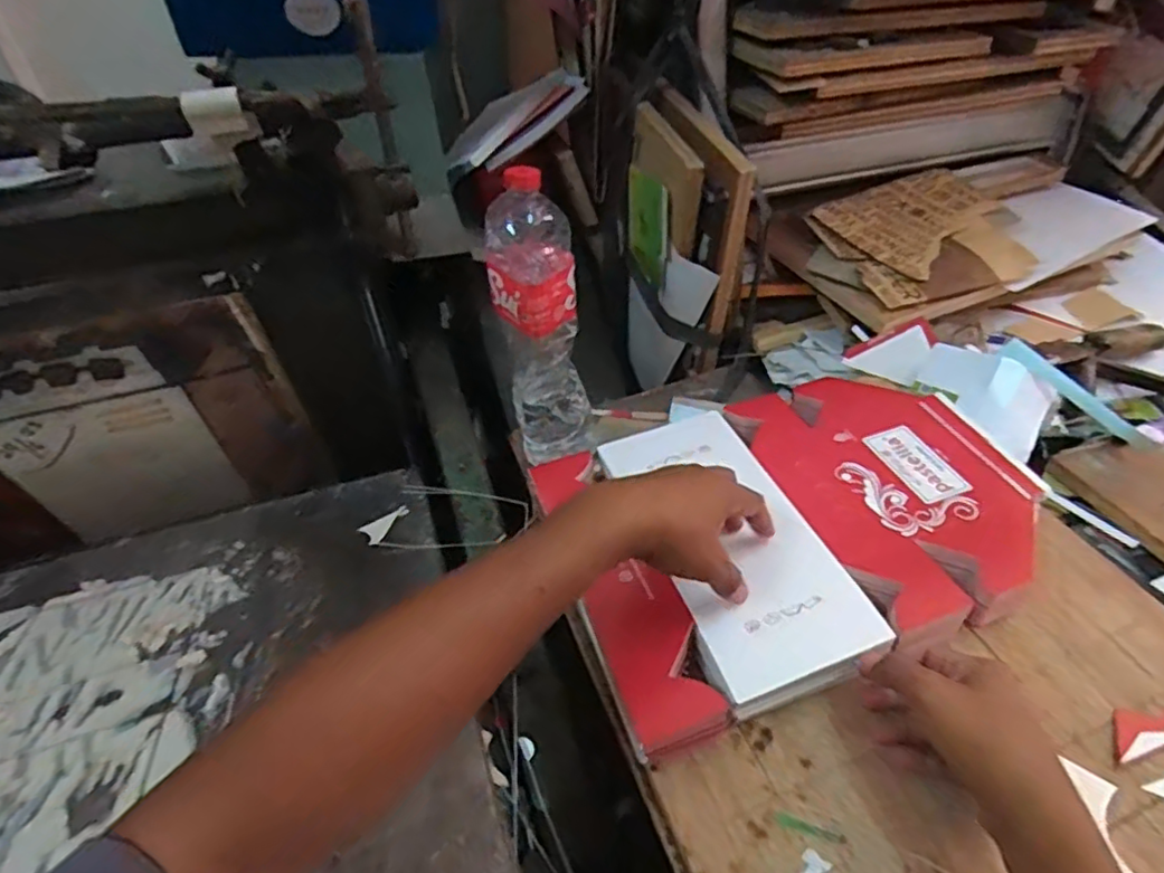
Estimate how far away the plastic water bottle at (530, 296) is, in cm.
68.6
